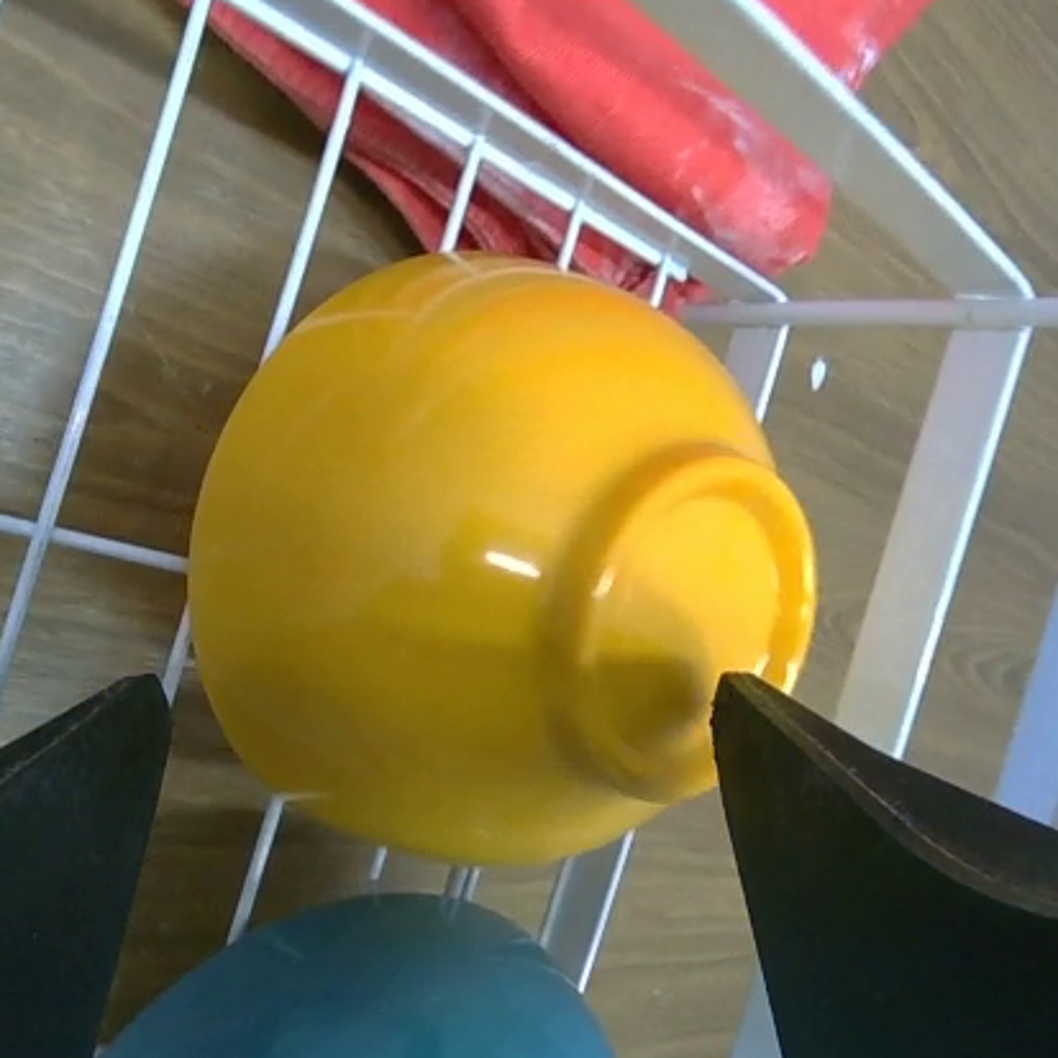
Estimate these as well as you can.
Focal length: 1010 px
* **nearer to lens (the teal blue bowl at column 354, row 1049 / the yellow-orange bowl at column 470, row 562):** yellow-orange bowl
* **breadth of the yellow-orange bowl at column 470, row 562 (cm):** 10.0
